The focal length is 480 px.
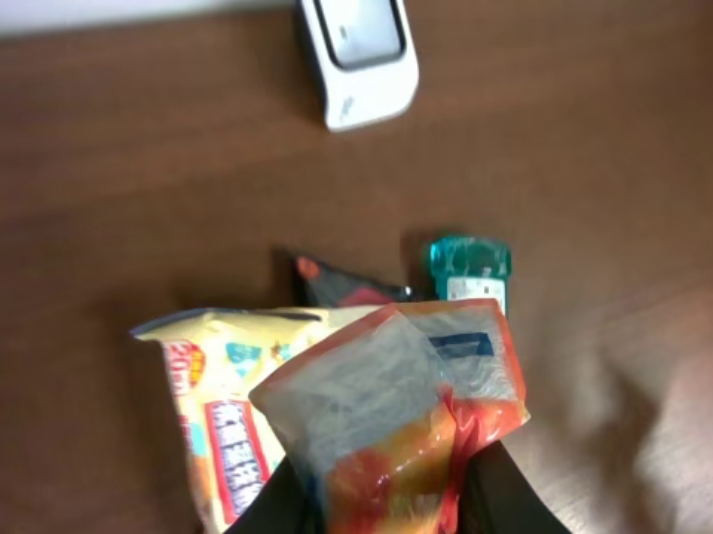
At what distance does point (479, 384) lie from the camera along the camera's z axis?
0.079 meters

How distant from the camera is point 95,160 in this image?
0.420m

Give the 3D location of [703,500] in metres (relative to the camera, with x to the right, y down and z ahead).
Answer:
(0.378, 0.256, 0.487)

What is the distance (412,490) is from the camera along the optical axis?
7.1 cm

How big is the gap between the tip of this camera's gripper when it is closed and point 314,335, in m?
0.293

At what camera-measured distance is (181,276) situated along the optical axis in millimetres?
418

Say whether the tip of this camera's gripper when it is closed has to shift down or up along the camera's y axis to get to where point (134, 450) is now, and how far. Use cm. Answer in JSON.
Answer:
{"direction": "down", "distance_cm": 10.8}

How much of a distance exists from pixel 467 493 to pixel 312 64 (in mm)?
427

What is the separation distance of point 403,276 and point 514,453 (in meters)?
0.202

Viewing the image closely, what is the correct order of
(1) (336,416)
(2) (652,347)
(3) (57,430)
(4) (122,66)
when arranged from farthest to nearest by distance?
(2) (652,347)
(4) (122,66)
(3) (57,430)
(1) (336,416)

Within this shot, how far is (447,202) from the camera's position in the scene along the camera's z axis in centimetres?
48.1

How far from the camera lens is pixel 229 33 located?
0.463 metres

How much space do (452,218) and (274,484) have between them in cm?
43.2

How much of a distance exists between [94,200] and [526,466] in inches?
17.85

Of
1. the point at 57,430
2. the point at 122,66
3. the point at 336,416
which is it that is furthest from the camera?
the point at 122,66

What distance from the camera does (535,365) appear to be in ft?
1.545

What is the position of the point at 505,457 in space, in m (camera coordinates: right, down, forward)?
(0.024, 0.030, 0.074)

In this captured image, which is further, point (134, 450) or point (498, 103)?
point (498, 103)

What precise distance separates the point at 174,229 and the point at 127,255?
4.2cm

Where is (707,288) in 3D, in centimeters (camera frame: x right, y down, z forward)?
(42.0, 2.6, 53.5)

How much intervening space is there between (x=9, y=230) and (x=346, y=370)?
41.8 centimetres

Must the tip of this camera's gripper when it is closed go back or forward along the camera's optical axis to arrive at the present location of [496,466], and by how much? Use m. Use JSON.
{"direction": "back", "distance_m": 0.023}

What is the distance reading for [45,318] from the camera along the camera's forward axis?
392 mm

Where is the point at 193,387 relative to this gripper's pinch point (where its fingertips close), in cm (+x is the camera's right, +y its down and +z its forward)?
(-12.2, 5.2, 25.7)

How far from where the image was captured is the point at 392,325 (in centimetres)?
8.4
